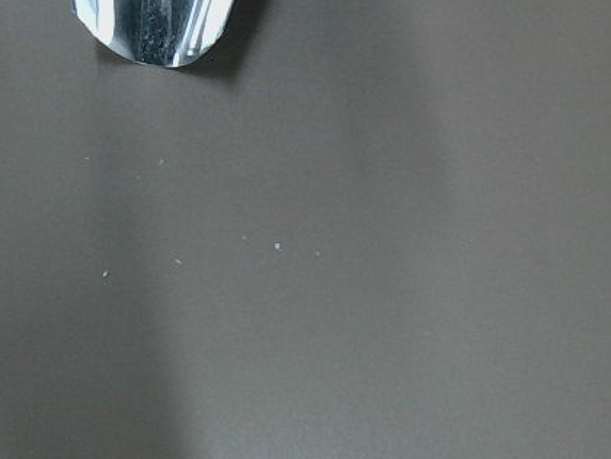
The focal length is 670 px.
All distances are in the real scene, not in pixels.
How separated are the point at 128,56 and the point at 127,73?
0.011m

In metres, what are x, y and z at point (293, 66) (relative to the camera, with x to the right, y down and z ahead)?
(-0.006, -0.077, 0.319)

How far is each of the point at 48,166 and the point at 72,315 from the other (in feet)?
0.237

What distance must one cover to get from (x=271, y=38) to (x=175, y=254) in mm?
112

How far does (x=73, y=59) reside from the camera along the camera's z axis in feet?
1.031

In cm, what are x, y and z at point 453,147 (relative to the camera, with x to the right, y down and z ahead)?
(6.9, -3.8, 32.2)

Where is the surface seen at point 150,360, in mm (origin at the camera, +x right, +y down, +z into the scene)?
(-74, 63, 317)

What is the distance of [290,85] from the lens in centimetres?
31.9

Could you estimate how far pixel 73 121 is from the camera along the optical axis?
1.032 ft

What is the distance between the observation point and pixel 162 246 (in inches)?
12.48

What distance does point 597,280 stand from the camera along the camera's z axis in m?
0.326

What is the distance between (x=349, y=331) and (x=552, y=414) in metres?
0.103

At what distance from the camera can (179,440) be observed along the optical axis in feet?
1.044

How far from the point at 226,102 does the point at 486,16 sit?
12.8 cm

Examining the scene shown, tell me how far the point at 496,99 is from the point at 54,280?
8.90 inches

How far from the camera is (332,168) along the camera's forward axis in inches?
12.60

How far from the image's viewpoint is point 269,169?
319 mm

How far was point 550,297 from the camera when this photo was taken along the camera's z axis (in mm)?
325
